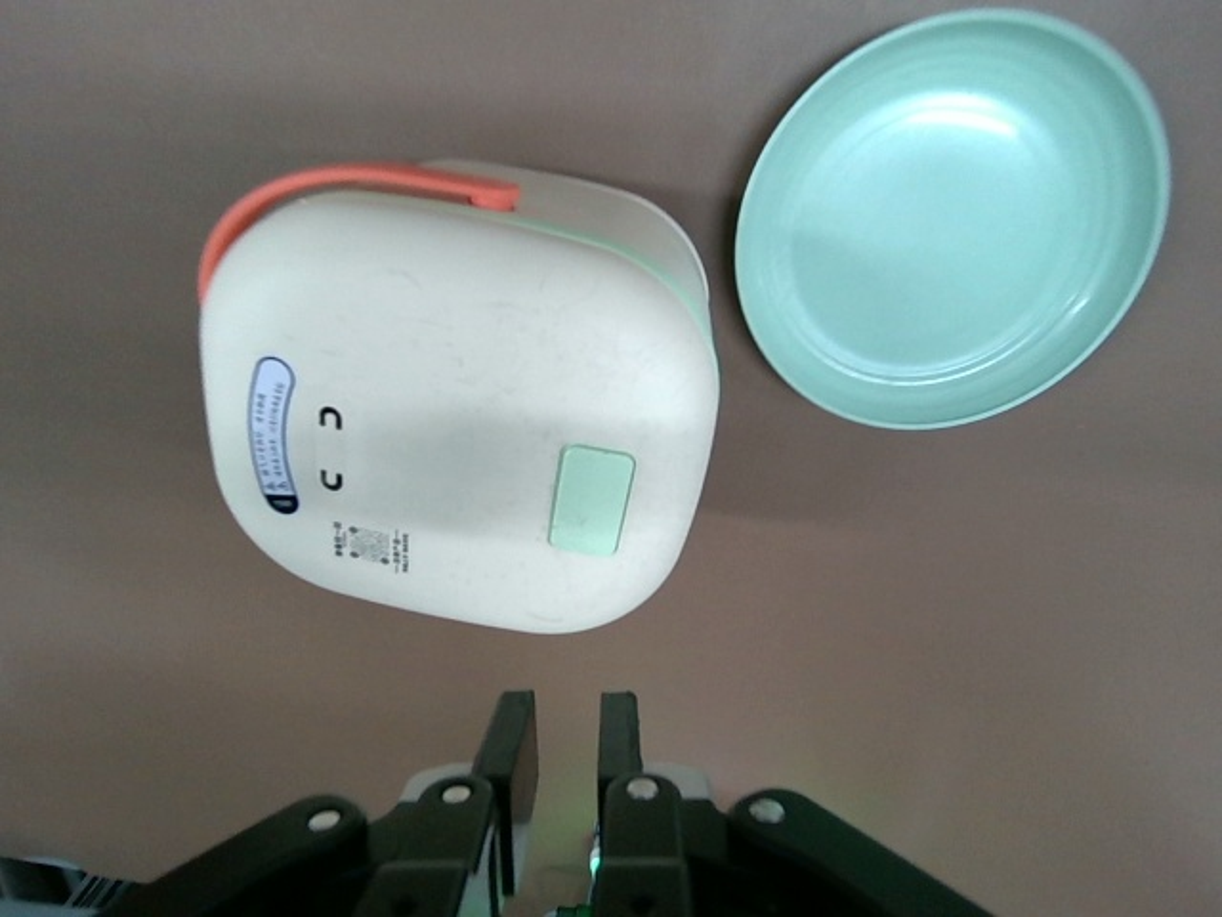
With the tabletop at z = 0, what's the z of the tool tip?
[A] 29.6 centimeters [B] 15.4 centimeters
[A] 29.6 centimeters
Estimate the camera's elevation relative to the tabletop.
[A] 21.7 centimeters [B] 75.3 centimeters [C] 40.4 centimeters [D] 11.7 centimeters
[C] 40.4 centimeters
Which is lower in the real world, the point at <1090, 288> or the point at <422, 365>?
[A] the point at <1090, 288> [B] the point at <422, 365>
[A] the point at <1090, 288>
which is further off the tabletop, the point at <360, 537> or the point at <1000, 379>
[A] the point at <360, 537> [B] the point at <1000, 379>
[A] the point at <360, 537>
